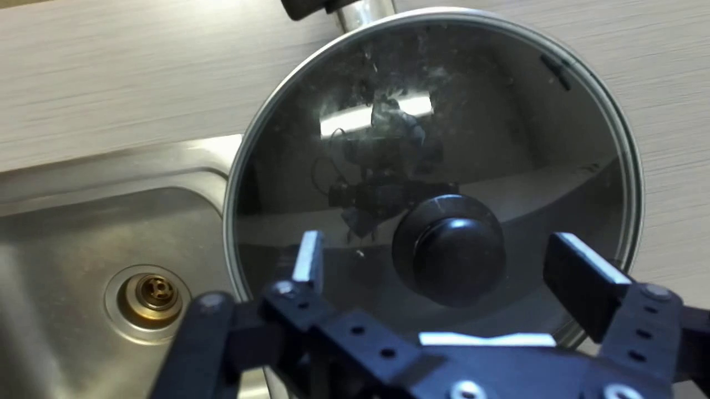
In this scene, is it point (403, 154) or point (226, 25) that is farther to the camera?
point (226, 25)

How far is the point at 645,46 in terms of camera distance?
326mm

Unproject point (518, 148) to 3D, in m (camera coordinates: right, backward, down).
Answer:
(0.091, -0.230, -0.030)

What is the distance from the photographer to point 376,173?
0.736ft

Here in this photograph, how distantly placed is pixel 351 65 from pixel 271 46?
4.92 inches

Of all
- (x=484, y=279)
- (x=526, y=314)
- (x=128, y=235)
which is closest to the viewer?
(x=484, y=279)

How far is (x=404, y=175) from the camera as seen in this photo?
0.734 ft

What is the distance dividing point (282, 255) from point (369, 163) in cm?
7.6

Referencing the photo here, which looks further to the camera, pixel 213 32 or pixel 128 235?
pixel 128 235

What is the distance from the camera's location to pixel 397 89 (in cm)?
21.6

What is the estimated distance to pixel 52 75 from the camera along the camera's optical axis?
0.31 meters

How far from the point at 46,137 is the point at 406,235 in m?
0.30

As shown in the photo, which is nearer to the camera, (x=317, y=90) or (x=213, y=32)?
(x=317, y=90)

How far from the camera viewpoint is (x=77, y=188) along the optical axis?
32.9cm

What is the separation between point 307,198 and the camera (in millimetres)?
230

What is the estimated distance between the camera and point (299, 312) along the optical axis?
0.10 meters

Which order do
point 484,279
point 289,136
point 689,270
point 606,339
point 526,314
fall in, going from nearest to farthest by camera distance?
point 606,339, point 484,279, point 289,136, point 526,314, point 689,270

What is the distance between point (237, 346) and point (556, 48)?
0.21m

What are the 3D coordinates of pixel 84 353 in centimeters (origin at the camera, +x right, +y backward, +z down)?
(-38.0, -56.8, 21.3)

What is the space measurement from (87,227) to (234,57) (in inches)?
14.08

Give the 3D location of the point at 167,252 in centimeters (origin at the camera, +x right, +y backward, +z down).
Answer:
(-24.9, -53.6, 6.8)

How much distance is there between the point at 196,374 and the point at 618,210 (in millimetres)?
252

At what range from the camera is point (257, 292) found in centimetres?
24.5
